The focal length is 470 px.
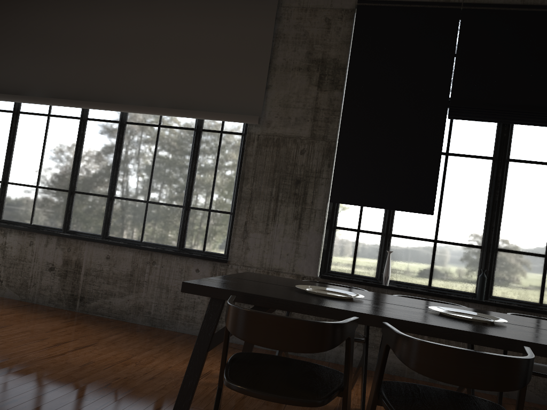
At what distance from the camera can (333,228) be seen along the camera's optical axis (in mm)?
5778

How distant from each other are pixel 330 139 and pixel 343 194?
2.29 feet

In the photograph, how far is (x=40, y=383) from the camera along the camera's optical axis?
144 inches

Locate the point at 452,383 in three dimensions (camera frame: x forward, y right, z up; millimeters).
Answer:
(2184, 824, -754)

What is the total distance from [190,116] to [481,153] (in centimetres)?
355

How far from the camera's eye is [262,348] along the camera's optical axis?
5.78 metres

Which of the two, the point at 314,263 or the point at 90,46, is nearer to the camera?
the point at 314,263

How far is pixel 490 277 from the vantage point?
5350mm

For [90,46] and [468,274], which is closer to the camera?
[468,274]

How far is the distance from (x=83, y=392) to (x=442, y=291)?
3904 millimetres

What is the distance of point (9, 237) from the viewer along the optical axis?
21.8 feet

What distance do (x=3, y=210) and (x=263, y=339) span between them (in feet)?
19.4

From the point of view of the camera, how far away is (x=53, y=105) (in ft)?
22.2

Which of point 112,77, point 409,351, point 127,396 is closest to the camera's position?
point 409,351

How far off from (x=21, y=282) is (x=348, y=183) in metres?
4.66

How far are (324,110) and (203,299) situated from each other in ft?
9.20

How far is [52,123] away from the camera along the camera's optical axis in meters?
6.74

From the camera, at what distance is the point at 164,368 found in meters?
4.47

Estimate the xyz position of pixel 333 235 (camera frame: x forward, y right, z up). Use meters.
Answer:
(5.78, 0.73, -0.19)

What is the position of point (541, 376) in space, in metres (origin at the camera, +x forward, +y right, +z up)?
(3.74, 2.12, -1.24)

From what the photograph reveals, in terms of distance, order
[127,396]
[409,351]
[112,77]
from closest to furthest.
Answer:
[409,351] < [127,396] < [112,77]

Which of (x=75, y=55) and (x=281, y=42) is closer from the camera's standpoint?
(x=281, y=42)

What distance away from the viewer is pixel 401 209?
5.56 metres
